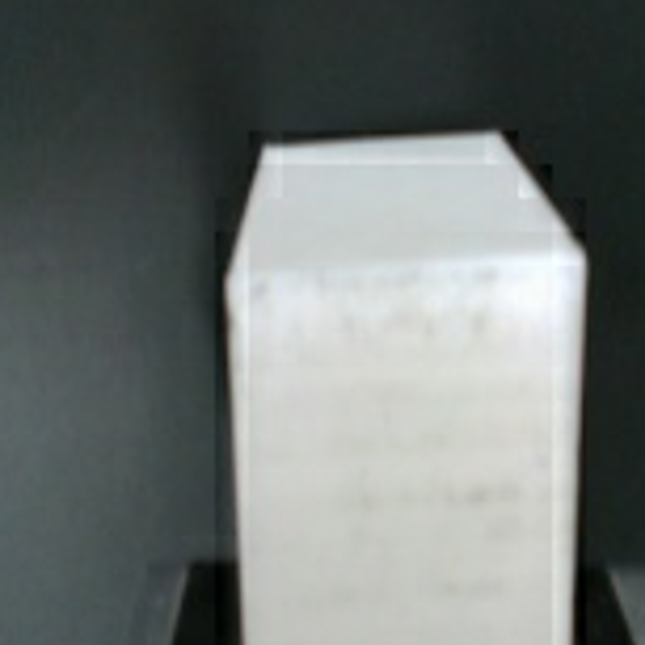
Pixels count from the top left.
the spot at <65, 35> to the spot at <562, 40> dist (m) = 0.061
the spot at <23, 208> camera range (m) = 0.084
true distance the spot at <132, 373> to the spot at <23, 208> (m) = 0.018
Distance (the spot at <440, 73>, the spot at <10, 604>) (m) = 0.075
